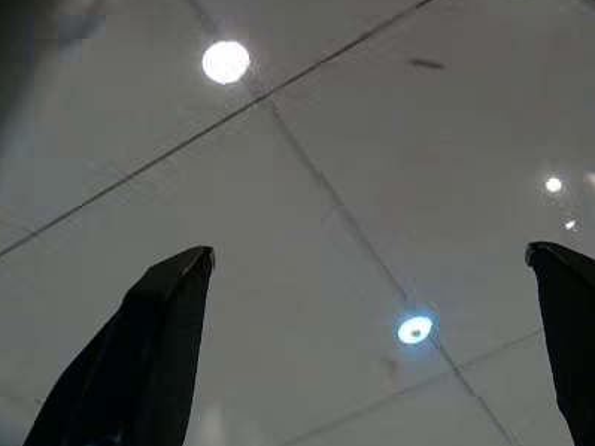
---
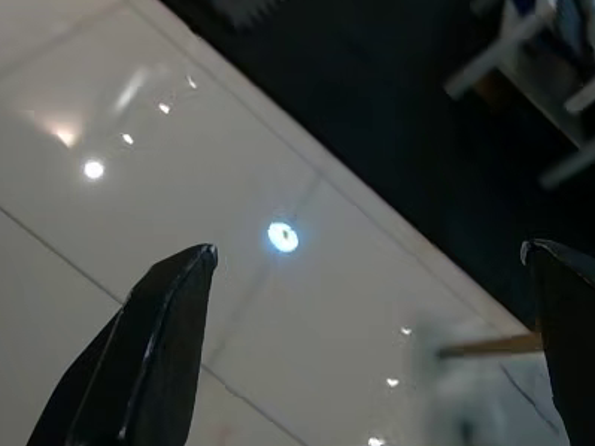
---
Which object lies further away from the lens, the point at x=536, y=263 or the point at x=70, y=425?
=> point at x=536, y=263
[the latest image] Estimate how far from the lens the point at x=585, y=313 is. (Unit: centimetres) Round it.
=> 9
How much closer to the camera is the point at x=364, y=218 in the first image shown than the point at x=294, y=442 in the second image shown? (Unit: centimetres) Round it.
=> 27
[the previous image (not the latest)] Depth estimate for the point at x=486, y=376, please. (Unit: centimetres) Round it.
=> 100
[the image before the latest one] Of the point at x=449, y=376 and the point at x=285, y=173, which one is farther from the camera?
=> point at x=449, y=376
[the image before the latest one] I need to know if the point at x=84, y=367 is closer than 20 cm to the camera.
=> yep
